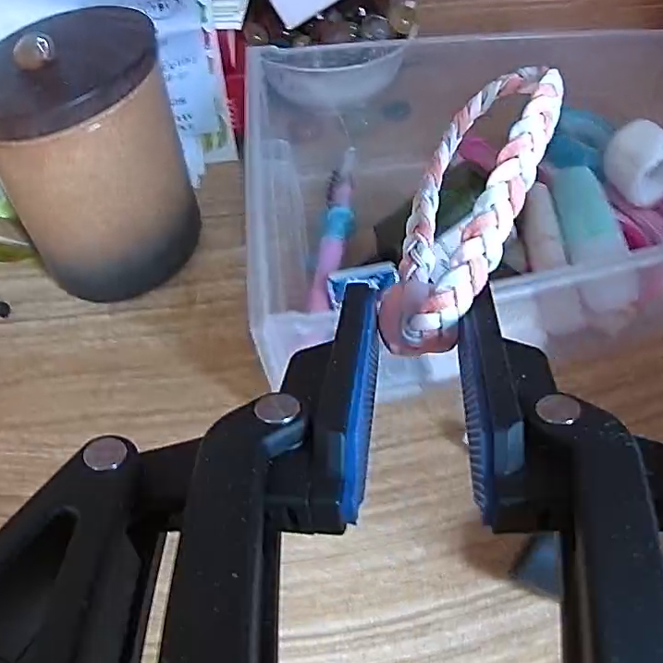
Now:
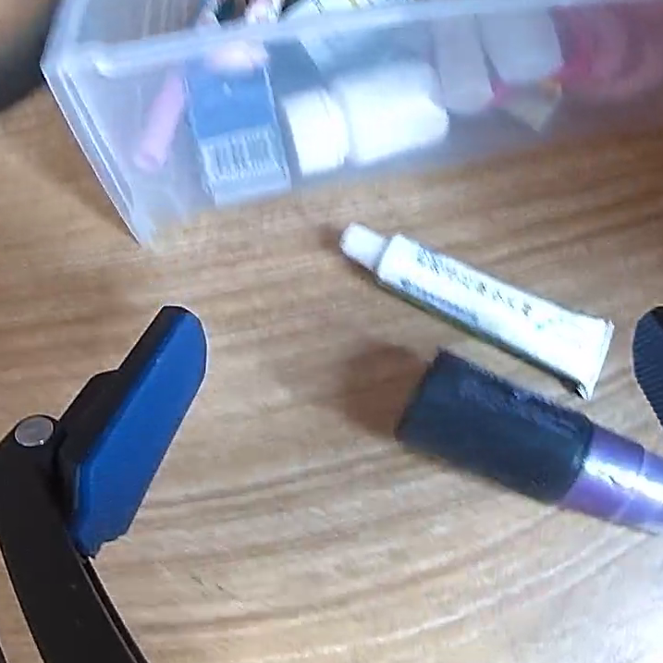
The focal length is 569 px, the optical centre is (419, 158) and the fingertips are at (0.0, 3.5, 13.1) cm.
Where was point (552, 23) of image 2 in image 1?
[635, 273]
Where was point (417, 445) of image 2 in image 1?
[524, 583]
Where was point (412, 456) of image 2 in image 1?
[520, 590]
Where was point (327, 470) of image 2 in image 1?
[455, 604]
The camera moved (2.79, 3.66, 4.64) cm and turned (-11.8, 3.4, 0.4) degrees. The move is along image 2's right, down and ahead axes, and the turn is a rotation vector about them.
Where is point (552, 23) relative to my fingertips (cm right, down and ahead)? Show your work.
Match in image 1: (635, 273)
Lens distortion: too large to triangulate
Depth by eye: about 14.8 cm
Right of the camera: about 3.6 cm
Down from the camera: about -3.6 cm
From the fingertips = (right, down, depth) - fingertips = (3.6, -3.6, 14.8) - (0.0, 3.5, 13.1) = (3.6, -7.1, 1.7) cm
Is that point where the fingertips would close? no
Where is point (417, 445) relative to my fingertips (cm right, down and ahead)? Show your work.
Match in image 1: (524, 583)
Lens distortion: too large to triangulate
Depth by eye: about 12.3 cm
Right of the camera: about 0.0 cm
Down from the camera: about 6.8 cm
From the fingertips = (right, down, depth) - fingertips = (0.0, 6.8, 12.3) - (0.0, 3.5, 13.1) = (0.0, 3.3, -0.8) cm
Is that point where the fingertips would close? no
